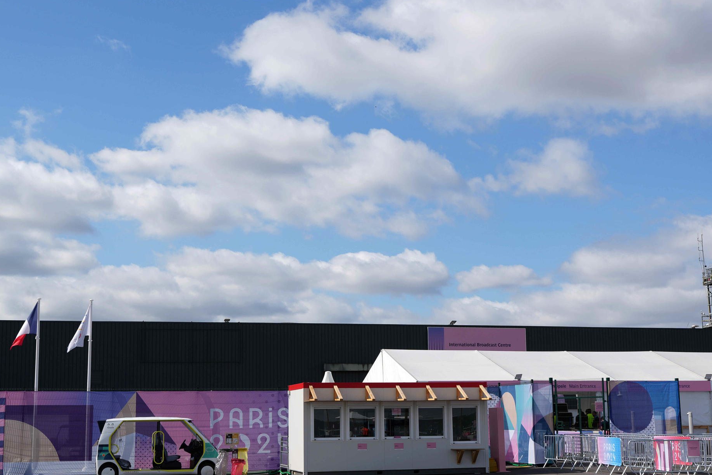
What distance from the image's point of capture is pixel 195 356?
137ft

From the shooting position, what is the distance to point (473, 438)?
23.9 meters

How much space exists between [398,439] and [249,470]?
15.1 ft

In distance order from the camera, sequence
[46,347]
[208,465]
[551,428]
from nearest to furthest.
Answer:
1. [208,465]
2. [551,428]
3. [46,347]

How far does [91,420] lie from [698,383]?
2045 centimetres

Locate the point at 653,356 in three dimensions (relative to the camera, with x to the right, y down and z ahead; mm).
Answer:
(12312, 4916, 35559)

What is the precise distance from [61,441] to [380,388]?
873cm

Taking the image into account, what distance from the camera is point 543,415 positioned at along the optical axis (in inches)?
1026

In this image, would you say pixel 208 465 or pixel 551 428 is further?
pixel 551 428

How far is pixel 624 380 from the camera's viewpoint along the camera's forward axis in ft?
101

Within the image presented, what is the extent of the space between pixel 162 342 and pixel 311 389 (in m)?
20.8

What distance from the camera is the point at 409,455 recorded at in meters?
23.2

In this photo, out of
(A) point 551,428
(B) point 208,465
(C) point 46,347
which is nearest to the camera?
(B) point 208,465

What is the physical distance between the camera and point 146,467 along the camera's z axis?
21851 millimetres

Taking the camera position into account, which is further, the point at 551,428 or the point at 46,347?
the point at 46,347

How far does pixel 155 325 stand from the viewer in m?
41.6

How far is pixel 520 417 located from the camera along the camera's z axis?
87.3 ft

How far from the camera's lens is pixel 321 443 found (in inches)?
892

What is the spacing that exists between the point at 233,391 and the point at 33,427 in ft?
18.8

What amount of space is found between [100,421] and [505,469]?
11540mm

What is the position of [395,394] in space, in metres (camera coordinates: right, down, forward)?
(1.08, 4.24, 23.22)

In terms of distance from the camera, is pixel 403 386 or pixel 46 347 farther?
pixel 46 347

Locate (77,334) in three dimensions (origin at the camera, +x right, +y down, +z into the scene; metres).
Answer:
(-10.33, 3.59, 32.09)
